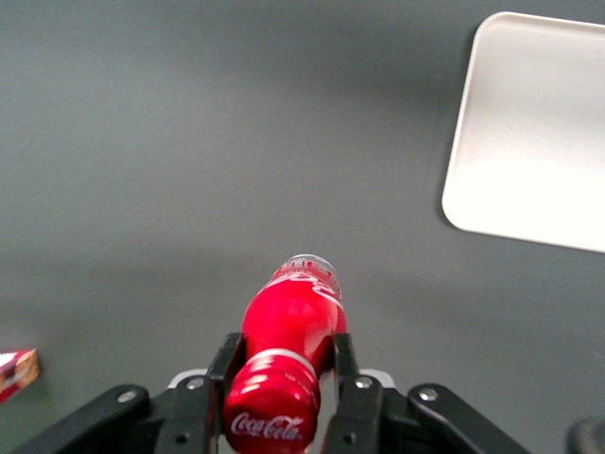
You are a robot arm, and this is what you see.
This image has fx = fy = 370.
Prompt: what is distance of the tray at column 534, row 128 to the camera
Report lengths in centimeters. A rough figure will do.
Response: It's 46 centimeters away.

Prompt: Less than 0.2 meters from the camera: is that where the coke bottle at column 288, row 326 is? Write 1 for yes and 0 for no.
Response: 1

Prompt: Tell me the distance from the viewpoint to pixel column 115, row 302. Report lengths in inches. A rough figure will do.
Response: 20 inches from the camera.

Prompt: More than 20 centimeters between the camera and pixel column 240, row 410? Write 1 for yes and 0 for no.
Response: 0

